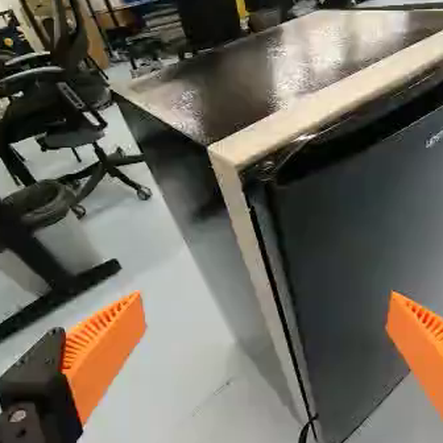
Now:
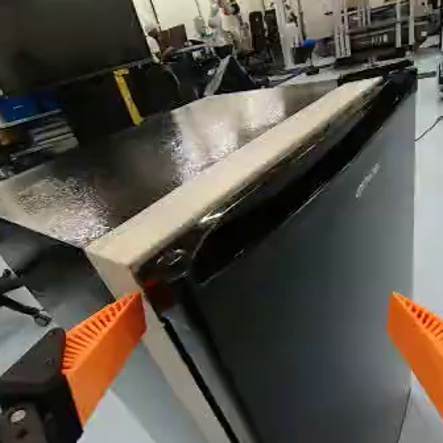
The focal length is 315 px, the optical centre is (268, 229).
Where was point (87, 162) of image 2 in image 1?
[210, 69]
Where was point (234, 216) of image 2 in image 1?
[318, 142]
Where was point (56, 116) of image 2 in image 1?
[168, 1]
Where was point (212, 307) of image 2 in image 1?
[287, 204]
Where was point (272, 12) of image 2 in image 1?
out of view
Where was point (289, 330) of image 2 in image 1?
[338, 238]
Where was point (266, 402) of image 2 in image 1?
[309, 282]
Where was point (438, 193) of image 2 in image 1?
out of view
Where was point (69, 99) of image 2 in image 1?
out of view
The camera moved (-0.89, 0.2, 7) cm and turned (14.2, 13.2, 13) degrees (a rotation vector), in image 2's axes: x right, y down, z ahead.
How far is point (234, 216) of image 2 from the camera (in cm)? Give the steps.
Match in image 1: (318, 142)
Lens distortion: small
Corrected for the turn = (318, 142) rotated by (-14.2, -13.2, -13) degrees = (233, 222)
Parallax in y = 222 - 216 = 6 px, too small to triangulate
Estimated depth ≈ 19.0 cm
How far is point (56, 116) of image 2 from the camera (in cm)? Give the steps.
Match in image 1: (168, 1)
Lens distortion: small
Corrected for the turn = (168, 1) rotated by (-14.2, -13.2, -13) degrees = (59, 119)
Parallax in x = 59 - 56 = 3 px, too small to triangulate
Estimated depth ≈ 407.6 cm
